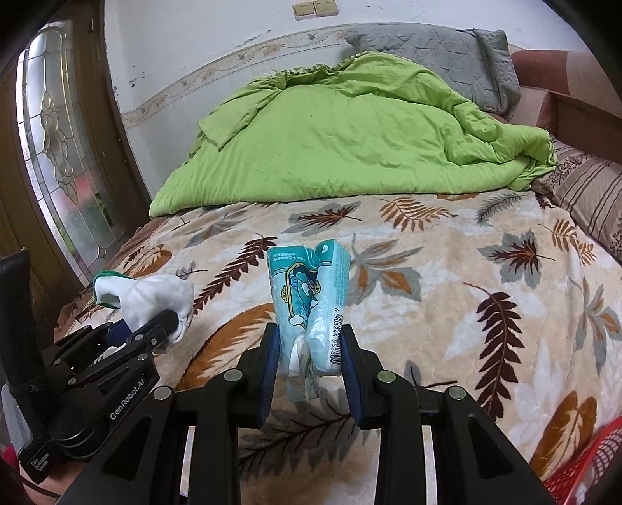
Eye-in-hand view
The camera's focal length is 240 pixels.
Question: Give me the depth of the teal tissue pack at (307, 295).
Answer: I'd estimate 12.2cm.

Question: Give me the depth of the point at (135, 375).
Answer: I'd estimate 9.2cm.

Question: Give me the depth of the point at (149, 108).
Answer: I'd estimate 80.0cm.

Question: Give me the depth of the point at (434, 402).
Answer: I'd estimate 6.4cm.

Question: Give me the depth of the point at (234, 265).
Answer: I'd estimate 38.4cm.

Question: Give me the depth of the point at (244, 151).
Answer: I'd estimate 58.5cm.

